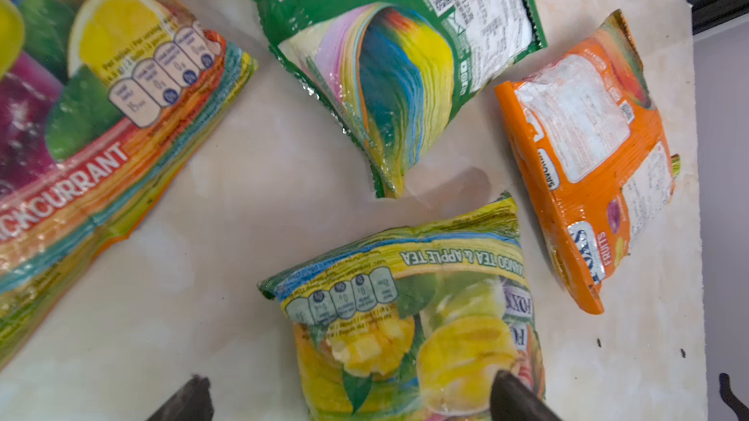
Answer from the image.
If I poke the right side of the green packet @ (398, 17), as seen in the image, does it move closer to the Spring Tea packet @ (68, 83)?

Yes

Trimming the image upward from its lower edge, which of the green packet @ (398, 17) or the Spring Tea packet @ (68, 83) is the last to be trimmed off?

The green packet

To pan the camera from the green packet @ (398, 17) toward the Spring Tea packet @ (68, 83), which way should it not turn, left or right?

Right

